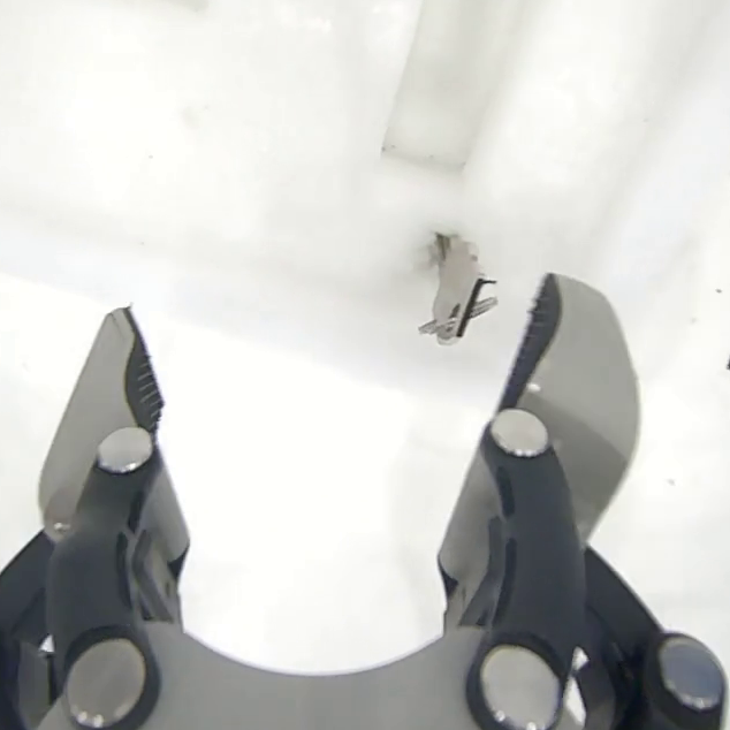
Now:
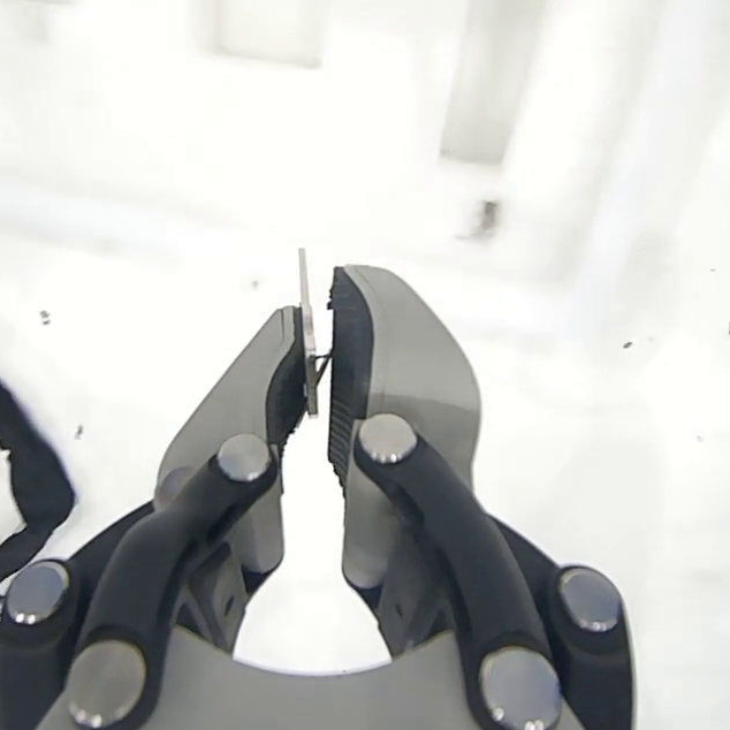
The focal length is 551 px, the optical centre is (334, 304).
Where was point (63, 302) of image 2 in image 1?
out of view
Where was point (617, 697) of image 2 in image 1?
on the gripper
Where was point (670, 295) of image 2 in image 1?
[661, 321]
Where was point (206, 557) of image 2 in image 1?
on the gripper
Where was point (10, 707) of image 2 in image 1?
on the gripper
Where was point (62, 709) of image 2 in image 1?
on the gripper
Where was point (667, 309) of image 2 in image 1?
[655, 337]
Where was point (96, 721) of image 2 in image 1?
on the gripper
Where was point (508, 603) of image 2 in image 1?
on the gripper
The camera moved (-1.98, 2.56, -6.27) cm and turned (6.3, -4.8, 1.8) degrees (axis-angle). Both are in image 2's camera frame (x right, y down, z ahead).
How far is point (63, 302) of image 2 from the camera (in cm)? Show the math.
Match in image 1: out of view, so can't triangulate
Depth by eye ≈ 31.1 cm
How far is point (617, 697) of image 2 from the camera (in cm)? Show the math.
Match in image 1: it moves with the camera, so can't triangulate
Depth by eye ≈ 6.1 cm
